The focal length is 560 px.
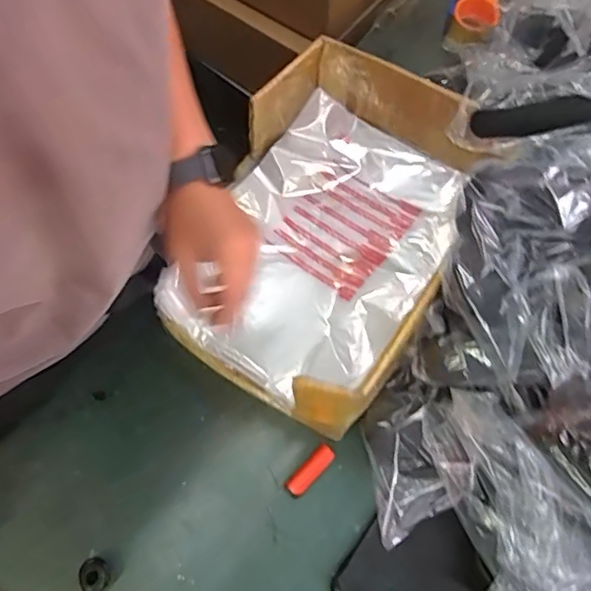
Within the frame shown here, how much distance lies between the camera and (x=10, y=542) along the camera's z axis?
68.1cm

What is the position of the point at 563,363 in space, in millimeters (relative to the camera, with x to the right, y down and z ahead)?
(262, 67, 549)

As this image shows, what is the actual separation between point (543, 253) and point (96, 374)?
1.875 ft

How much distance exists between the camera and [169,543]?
69.4 cm

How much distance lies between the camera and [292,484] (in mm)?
707

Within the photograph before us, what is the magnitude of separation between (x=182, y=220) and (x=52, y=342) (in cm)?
15.5

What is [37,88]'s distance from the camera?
25.5 cm

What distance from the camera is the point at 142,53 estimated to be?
335mm

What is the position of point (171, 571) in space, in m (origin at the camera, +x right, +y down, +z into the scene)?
(-0.150, 0.334, 0.682)

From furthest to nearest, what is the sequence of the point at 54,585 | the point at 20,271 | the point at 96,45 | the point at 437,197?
1. the point at 437,197
2. the point at 54,585
3. the point at 20,271
4. the point at 96,45

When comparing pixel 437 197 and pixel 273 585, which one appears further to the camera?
pixel 437 197

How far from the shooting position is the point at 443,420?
624 millimetres

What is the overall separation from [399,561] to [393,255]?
1.259 ft

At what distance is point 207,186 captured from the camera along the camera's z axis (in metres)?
0.518

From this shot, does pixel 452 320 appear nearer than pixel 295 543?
Yes

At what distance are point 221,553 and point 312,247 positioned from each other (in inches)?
16.20

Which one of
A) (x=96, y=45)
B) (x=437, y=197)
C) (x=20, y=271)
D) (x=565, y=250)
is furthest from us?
(x=437, y=197)

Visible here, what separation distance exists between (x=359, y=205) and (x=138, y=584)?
56.3cm

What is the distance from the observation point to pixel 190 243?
512 mm

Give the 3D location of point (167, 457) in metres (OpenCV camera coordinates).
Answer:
(-0.168, 0.212, 0.737)

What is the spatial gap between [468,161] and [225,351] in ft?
1.295

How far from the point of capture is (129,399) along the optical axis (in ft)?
2.486

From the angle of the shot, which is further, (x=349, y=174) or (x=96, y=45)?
(x=349, y=174)
